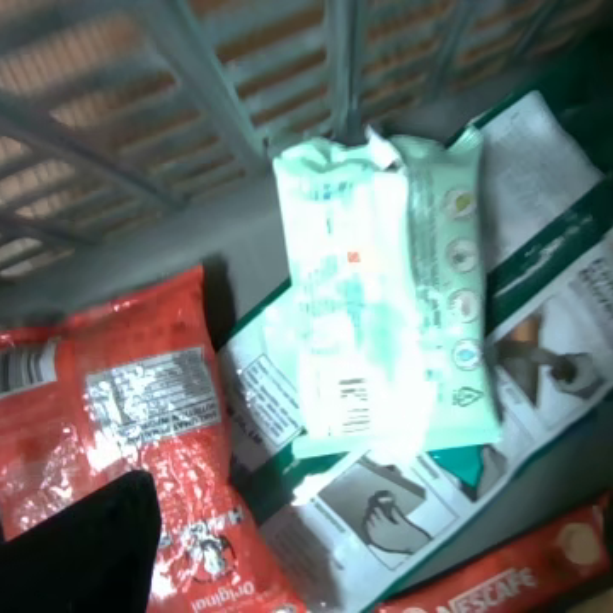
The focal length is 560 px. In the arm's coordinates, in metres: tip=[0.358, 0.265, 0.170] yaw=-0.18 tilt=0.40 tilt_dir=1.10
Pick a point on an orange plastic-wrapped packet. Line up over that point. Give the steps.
Orange plastic-wrapped packet: pixel (85, 394)
Spot straight below the gripper: (338, 373)
Gap right in the picture ≈ -0.091 m
Gap up in the picture ≈ -0.007 m
Picture right, in the arm's axes = (cos(yaw), sin(yaw)) = (cos(-0.18), sin(-0.18)) = (0.984, -0.179)
Picture up, in the arm's axes = (-sin(yaw), cos(yaw)) = (0.179, 0.984)
Move = gap right × picture right + gap up × picture up = -0.091 × (0.984, -0.179) + (-0.007) × (0.179, 0.984) = (-0.091, 0.009) m
Goal = tip + move = (0.358, 0.265) + (-0.091, 0.009) = (0.267, 0.274) m
Length of the move = √((-0.091)² + 0.009²) = 0.091 m
Lined up to begin with (within 0.02 m)? 0.091 ≥ 0.02, so no
